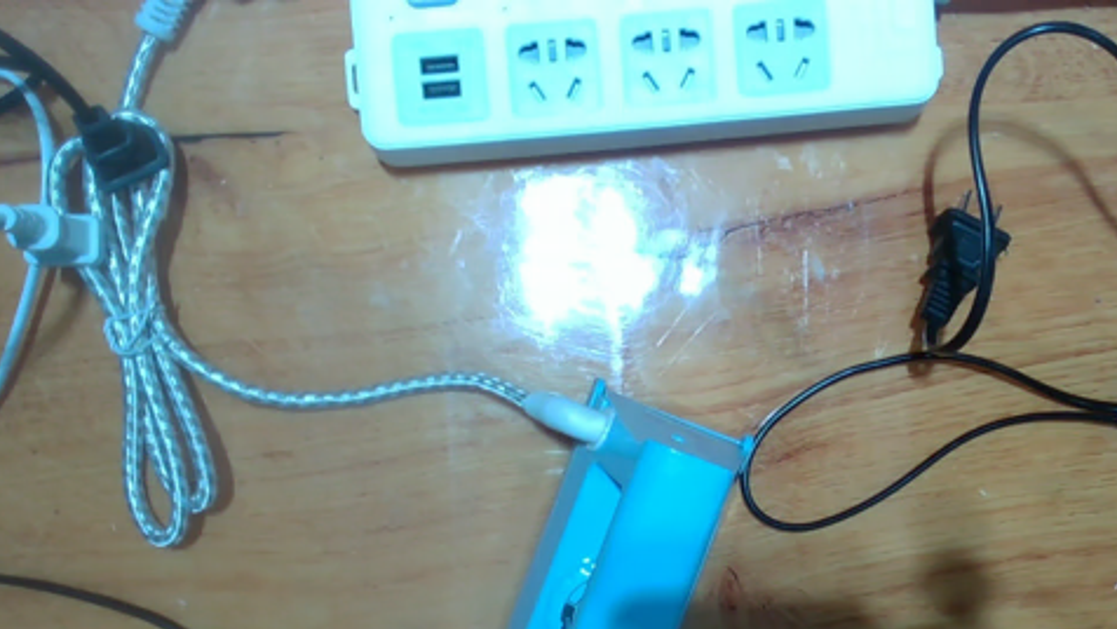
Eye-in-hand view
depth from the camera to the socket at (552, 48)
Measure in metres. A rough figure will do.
0.39 metres
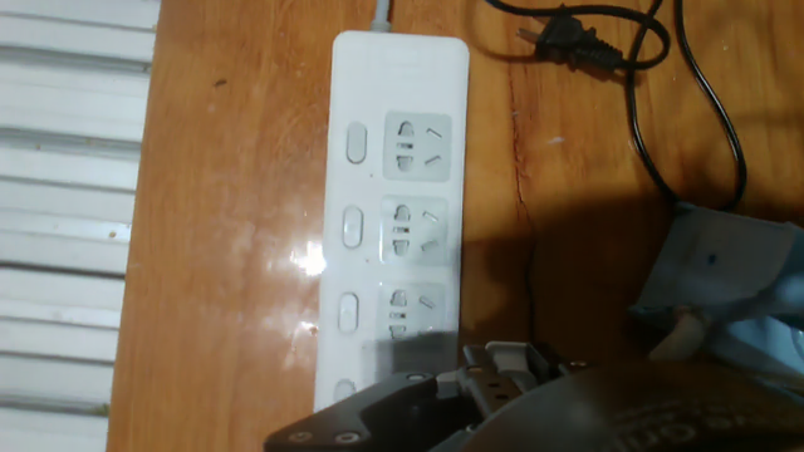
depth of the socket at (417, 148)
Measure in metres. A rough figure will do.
0.28 metres
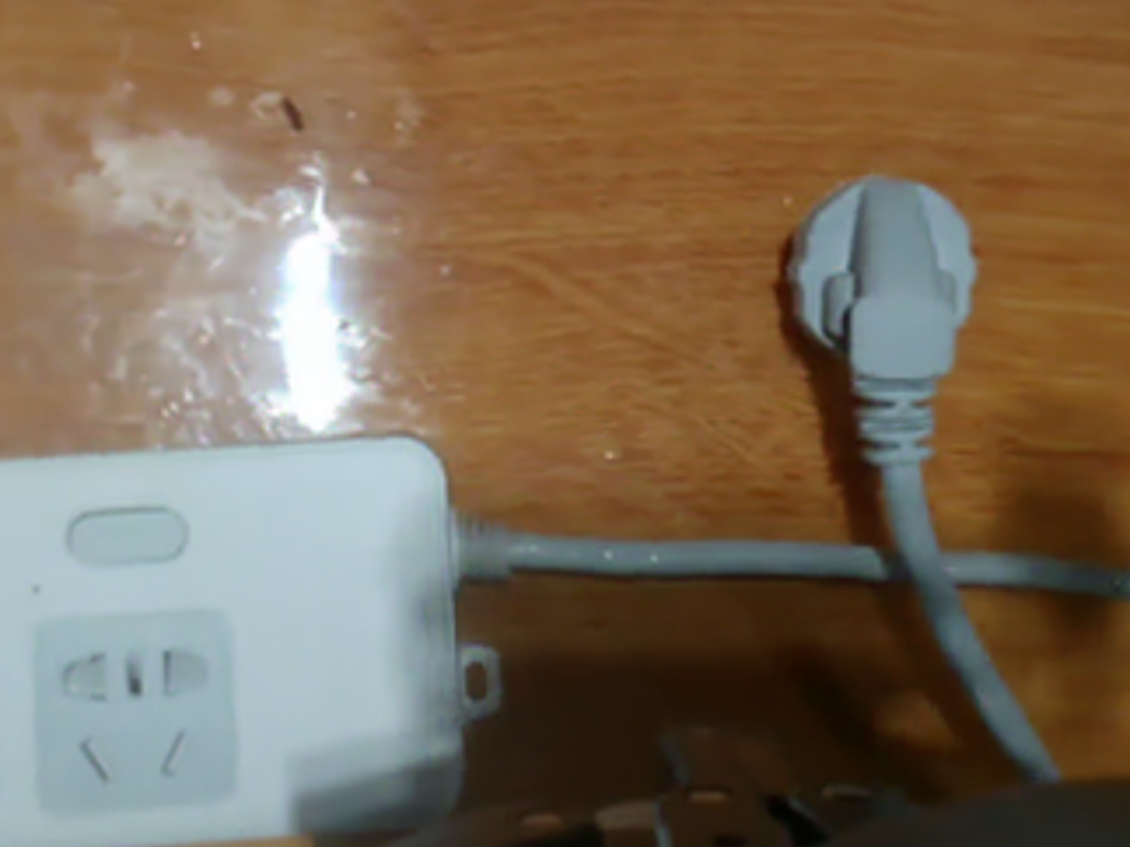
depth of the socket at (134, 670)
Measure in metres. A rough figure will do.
0.28 metres
